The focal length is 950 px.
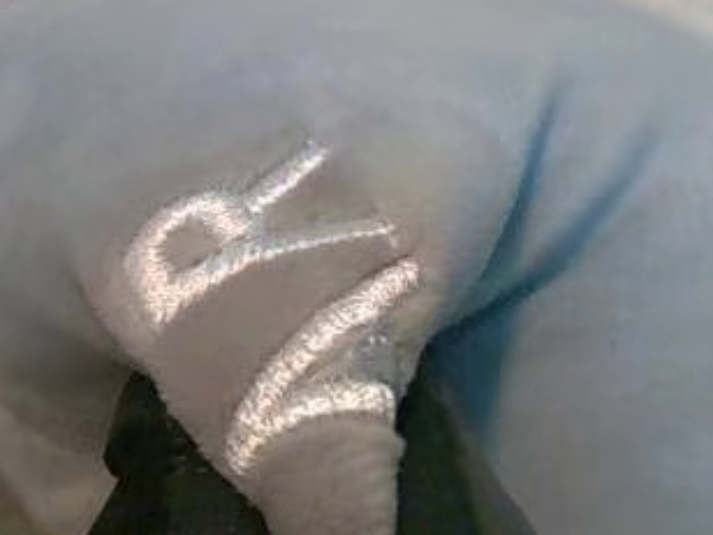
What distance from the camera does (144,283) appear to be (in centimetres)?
7.7

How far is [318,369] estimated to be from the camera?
0.219ft

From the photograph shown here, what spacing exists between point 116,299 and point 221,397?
18 mm

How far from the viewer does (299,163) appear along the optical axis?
0.09 m

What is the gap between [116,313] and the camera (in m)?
0.08

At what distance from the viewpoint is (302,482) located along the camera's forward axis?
0.06m

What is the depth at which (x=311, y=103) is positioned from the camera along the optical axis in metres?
0.10

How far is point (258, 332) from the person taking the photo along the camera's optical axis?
0.07 metres

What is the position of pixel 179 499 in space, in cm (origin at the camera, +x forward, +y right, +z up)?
(6.2, -1.2, -1.6)

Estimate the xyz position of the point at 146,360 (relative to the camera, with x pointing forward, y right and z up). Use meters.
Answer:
(0.073, -0.017, -0.007)

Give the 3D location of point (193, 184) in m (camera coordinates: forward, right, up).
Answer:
(0.088, -0.015, 0.008)

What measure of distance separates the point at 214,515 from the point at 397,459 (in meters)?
0.01

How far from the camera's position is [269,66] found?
0.11m

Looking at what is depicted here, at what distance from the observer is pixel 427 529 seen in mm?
61
